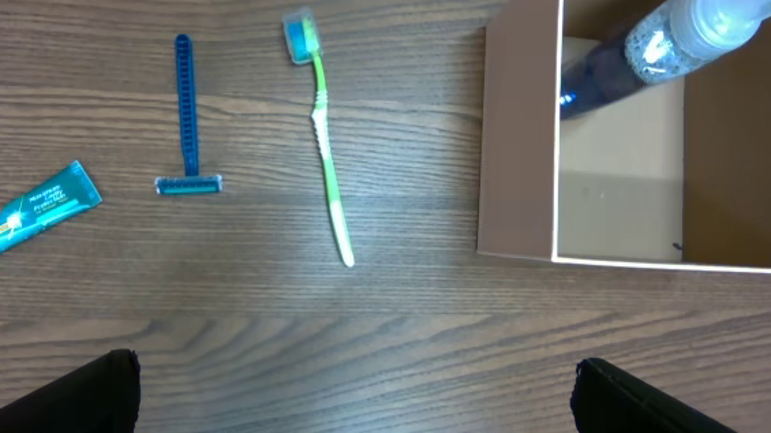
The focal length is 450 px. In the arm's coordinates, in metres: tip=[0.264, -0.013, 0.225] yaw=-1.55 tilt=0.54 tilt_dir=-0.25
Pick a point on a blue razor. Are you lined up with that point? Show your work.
Blue razor: pixel (191, 185)
Where the gripper would land: (307, 279)
Error right in the picture ≈ -0.081 m
Error up in the picture ≈ 0.067 m
Picture right, in the arm's axes = (cos(yaw), sin(yaw)) = (cos(-1.55), sin(-1.55)) = (0.021, -1.000)
Picture up, in the arm's axes = (-sin(yaw), cos(yaw)) = (1.000, 0.021)
Move = error right × picture right + error up × picture up = -0.081 × (0.021, -1.000) + 0.067 × (1.000, 0.021) = (0.065, 0.082) m
New position = tip + move = (0.264, -0.013) + (0.065, 0.082) = (0.329, 0.069) m
Length of the move = √(0.065² + 0.082²) = 0.105 m
Lined up (within 0.02 m)? 0.105 ≥ 0.02, so no
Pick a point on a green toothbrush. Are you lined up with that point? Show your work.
Green toothbrush: pixel (300, 30)
Where the gripper would land: (307, 279)
Error right in the picture ≈ -0.008 m
Error up in the picture ≈ 0.181 m
Picture right, in the arm's axes = (cos(yaw), sin(yaw)) = (cos(-1.55), sin(-1.55)) = (0.021, -1.000)
Picture up, in the arm's axes = (-sin(yaw), cos(yaw)) = (1.000, 0.021)
Move = error right × picture right + error up × picture up = -0.008 × (0.021, -1.000) + 0.181 × (1.000, 0.021) = (0.181, 0.012) m
New position = tip + move = (0.264, -0.013) + (0.181, 0.012) = (0.445, -0.001) m
Length of the move = √(0.181² + 0.012²) = 0.181 m
Lined up (within 0.02 m)? 0.181 ≥ 0.02, so no
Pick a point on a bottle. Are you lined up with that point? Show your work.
Bottle: pixel (707, 21)
Where the gripper would land: (307, 279)
Error right in the picture ≈ 0.207 m
Error up in the picture ≈ 0.149 m
Picture right, in the arm's axes = (cos(yaw), sin(yaw)) = (cos(-1.55), sin(-1.55)) = (0.021, -1.000)
Picture up, in the arm's axes = (-sin(yaw), cos(yaw)) = (1.000, 0.021)
Move = error right × picture right + error up × picture up = 0.207 × (0.021, -1.000) + 0.149 × (1.000, 0.021) = (0.153, -0.204) m
New position = tip + move = (0.264, -0.013) + (0.153, -0.204) = (0.417, -0.217) m
Length of the move = √(0.153² + (-0.204)²) = 0.255 m
Lined up (within 0.02 m)? 0.255 ≥ 0.02, so no
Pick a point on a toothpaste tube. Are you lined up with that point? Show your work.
Toothpaste tube: pixel (64, 196)
Where the gripper would land: (307, 279)
Error right in the picture ≈ -0.163 m
Error up in the picture ≈ 0.057 m
Picture right, in the arm's axes = (cos(yaw), sin(yaw)) = (cos(-1.55), sin(-1.55)) = (0.021, -1.000)
Picture up, in the arm's axes = (-sin(yaw), cos(yaw)) = (1.000, 0.021)
Move = error right × picture right + error up × picture up = -0.163 × (0.021, -1.000) + 0.057 × (1.000, 0.021) = (0.054, 0.164) m
New position = tip + move = (0.264, -0.013) + (0.054, 0.164) = (0.318, 0.151) m
Length of the move = √(0.054² + 0.164²) = 0.173 m
Lined up (within 0.02 m)? 0.173 ≥ 0.02, so no
